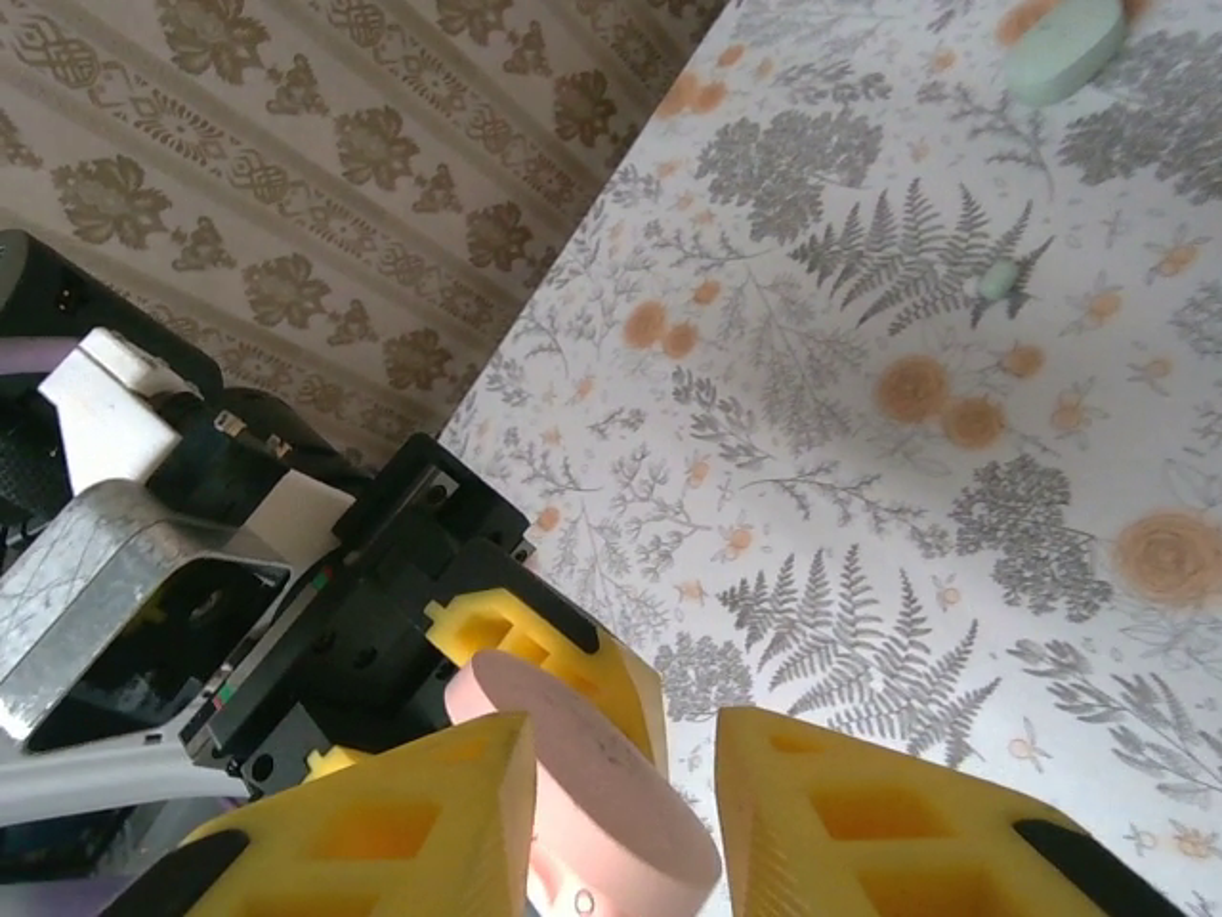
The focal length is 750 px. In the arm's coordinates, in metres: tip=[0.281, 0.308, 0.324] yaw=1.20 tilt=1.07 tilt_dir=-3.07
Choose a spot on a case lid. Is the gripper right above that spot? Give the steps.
Case lid: pixel (583, 782)
Where the gripper would land: (1070, 802)
Error right in the picture ≈ -0.022 m
Error up in the picture ≈ -0.002 m
Picture right, in the arm's axes = (cos(yaw), sin(yaw)) = (cos(1.20), sin(1.20)) = (0.362, 0.932)
Picture up, in the arm's axes = (-sin(yaw), cos(yaw)) = (-0.932, 0.362)
Move = error right * picture right + error up * picture up = -0.022 * (0.362, 0.932) + (-0.002) * (-0.932, 0.362) = (-0.006, -0.021) m
Goal = tip + move = (0.281, 0.308) + (-0.006, -0.021) = (0.275, 0.287) m
Distance to move = sqrt((-0.006)^2 + (-0.021)^2) = 0.022 m
Lined up (within 0.02 m)? 0.022 >= 0.02, so no
